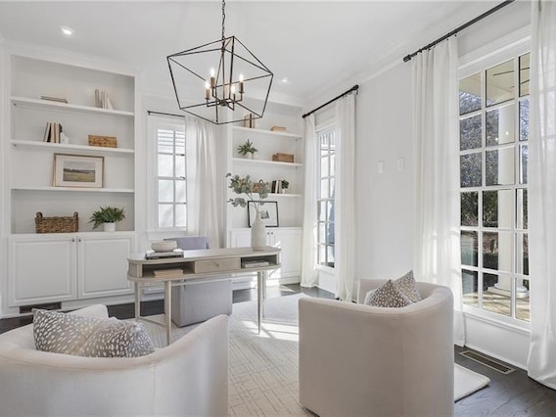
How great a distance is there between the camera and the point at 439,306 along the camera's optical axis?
1.51 meters

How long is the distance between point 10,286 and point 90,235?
91 centimetres

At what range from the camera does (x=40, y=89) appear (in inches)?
145

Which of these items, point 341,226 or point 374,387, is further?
point 341,226

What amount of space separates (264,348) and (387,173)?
2.24 m

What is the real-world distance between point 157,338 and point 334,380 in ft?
5.98

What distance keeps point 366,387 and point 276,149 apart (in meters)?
4.17

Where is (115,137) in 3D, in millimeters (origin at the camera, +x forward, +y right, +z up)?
(4035, -2142, 932)

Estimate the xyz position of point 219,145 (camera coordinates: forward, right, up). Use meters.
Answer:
(4.66, -0.88, 0.95)

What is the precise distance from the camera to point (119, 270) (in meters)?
3.78

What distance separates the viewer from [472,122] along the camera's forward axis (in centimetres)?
272

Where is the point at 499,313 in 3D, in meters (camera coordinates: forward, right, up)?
(2.51, 1.78, -0.85)

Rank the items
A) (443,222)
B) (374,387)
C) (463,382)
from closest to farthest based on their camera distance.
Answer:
(374,387)
(463,382)
(443,222)

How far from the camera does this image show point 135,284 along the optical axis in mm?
2594

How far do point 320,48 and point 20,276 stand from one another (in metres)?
4.13

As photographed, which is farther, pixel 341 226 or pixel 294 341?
pixel 341 226

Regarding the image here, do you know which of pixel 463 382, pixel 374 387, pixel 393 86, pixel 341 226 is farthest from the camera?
pixel 341 226

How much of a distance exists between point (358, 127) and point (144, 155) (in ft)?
9.41

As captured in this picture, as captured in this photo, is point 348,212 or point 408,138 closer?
point 408,138

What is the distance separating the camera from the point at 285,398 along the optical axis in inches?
75.0

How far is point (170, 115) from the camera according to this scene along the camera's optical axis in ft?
14.3

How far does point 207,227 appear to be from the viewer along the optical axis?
442cm

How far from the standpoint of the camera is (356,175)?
3.92 meters
